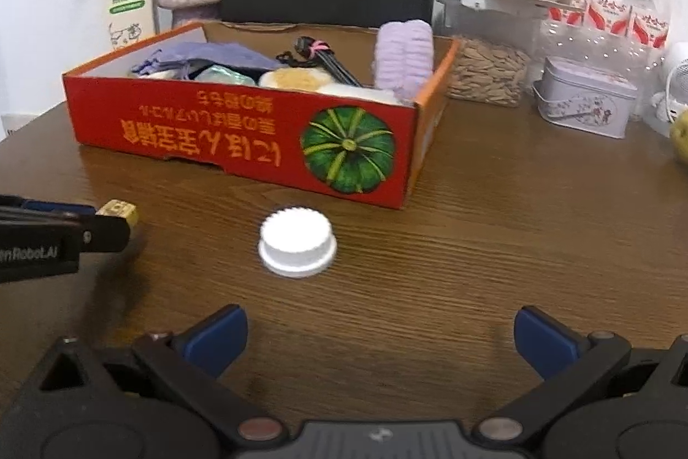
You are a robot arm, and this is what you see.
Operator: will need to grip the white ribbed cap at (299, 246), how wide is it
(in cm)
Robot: 4 centimetres
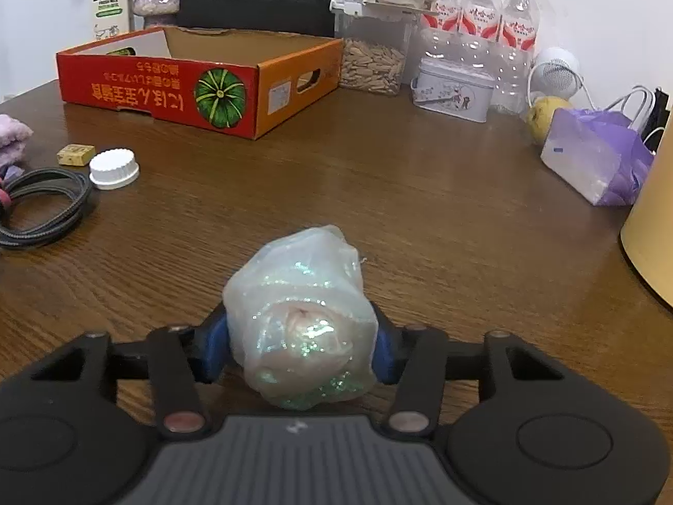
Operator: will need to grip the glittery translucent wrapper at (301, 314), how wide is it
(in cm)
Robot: 4 centimetres
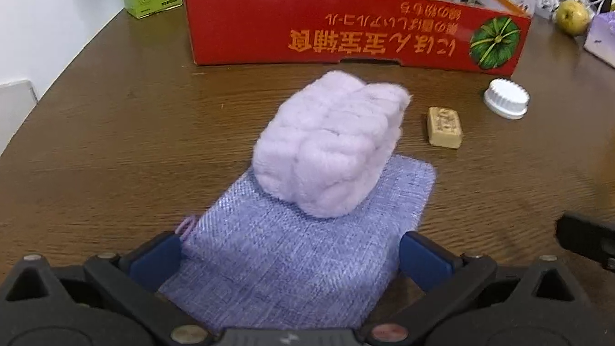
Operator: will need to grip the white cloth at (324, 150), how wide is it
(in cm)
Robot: 6 centimetres
